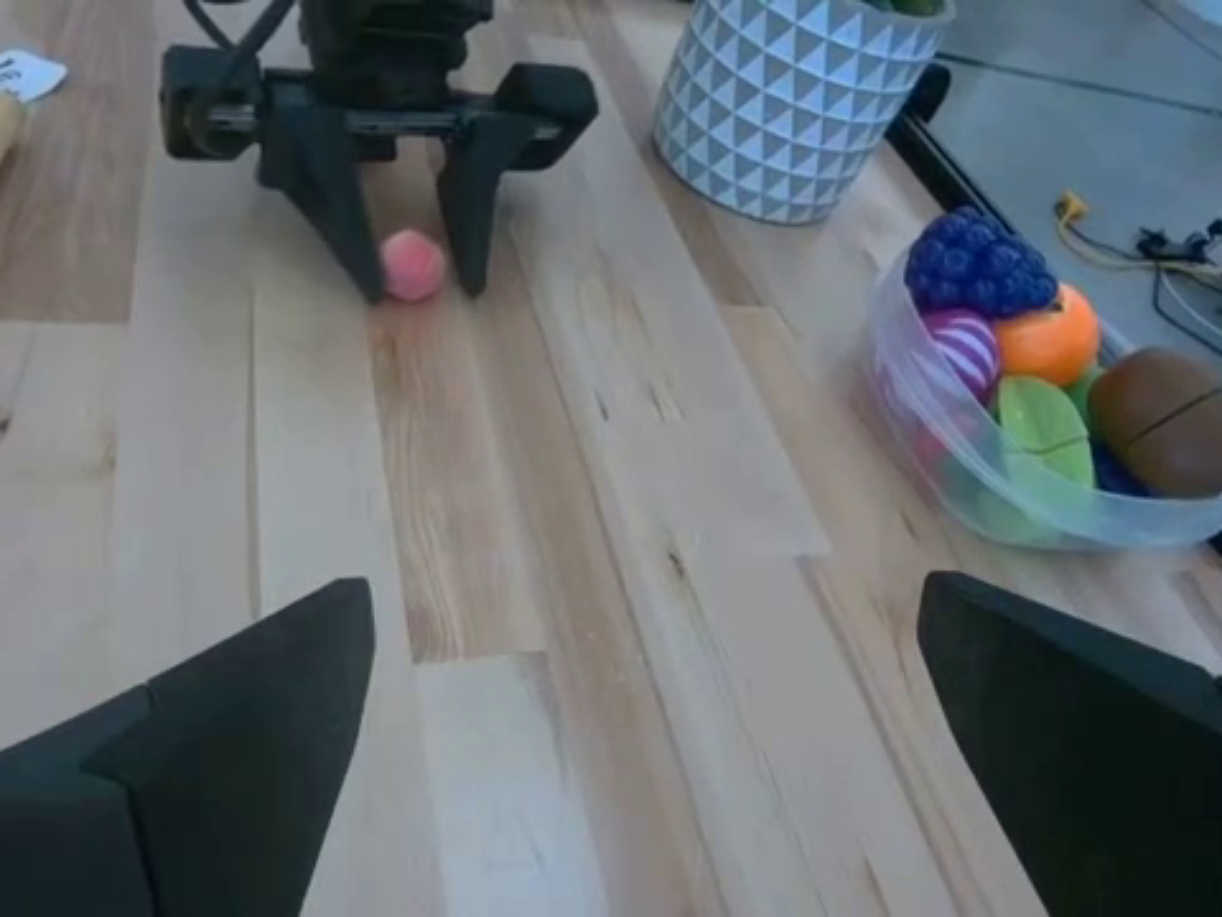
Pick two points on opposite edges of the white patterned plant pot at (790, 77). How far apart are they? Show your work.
True size ≈ 13.0 cm
Edges: (658, 112), (894, 112)
Apparent size = 894 - 658 = 236 px
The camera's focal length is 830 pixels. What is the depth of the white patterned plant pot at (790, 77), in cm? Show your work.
Depth = focal length · true size / apparent size = 830 · 13.0 / 236 = 45.7 cm
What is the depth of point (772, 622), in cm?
30.5
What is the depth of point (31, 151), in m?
0.350
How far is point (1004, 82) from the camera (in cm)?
350.4
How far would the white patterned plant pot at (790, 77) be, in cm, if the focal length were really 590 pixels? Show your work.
Depth = focal length · true size / apparent size = 590 · 13.0 / 236 = 32.5 cm
